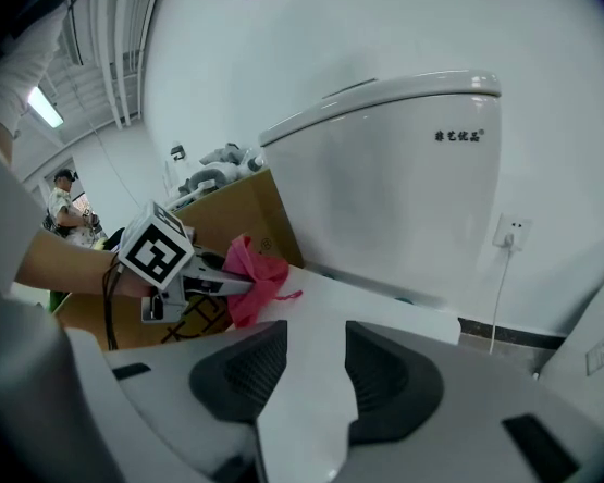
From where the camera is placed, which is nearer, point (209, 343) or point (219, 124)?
point (209, 343)

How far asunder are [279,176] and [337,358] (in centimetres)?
33.5

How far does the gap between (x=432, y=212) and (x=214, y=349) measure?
0.786ft

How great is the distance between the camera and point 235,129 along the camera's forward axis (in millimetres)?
646

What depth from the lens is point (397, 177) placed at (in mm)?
172

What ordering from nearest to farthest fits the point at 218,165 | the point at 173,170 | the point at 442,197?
the point at 442,197
the point at 218,165
the point at 173,170

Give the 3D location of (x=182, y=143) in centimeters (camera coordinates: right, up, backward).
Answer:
(-110.1, 88.4, -118.8)

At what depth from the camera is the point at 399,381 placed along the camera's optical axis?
0.05 m

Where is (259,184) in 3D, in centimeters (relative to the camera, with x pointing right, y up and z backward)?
(-11.7, 15.6, -43.1)

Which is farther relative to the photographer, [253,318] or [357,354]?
[253,318]

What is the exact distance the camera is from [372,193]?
0.21m

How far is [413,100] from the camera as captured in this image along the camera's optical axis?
0.372ft

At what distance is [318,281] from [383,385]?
264mm

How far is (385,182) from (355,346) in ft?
0.61

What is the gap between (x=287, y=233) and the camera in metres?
0.53

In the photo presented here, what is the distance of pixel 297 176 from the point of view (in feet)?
0.93

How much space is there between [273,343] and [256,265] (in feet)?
0.65

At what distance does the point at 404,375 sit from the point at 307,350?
21.9 cm

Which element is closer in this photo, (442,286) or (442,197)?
(442,197)

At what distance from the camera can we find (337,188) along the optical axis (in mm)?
240

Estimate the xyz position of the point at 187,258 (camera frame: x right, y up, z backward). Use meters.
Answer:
(-0.135, -0.020, -0.174)

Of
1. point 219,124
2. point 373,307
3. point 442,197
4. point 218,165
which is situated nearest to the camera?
point 442,197

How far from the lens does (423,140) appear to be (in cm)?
13.0
